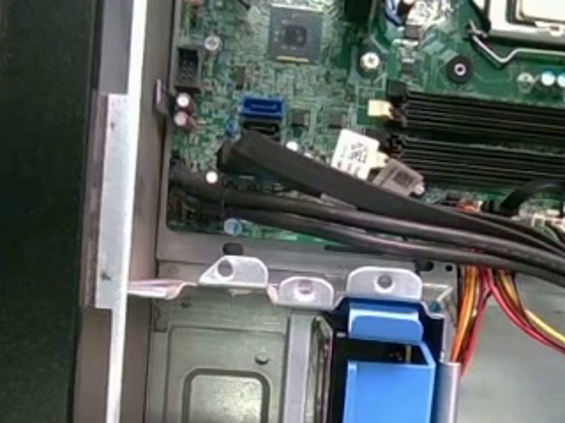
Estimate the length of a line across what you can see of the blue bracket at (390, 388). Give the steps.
True size ≈ 2.0 cm
Endpoints: (347, 386), (433, 391)
Size in the image = sqrt((433 - 347)^2 + (391 - 386)^2) = 86 px
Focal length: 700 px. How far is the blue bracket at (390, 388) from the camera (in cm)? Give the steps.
Distance = focal length * true size / size in the image = 700 * 2.0 / 86 = 16.3 cm
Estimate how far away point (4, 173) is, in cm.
13.5
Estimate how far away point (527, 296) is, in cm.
32.8
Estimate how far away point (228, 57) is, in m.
0.29
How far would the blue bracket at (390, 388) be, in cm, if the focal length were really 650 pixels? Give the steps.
Distance = focal length * true size / size in the image = 650 * 2.0 / 86 = 15.1 cm
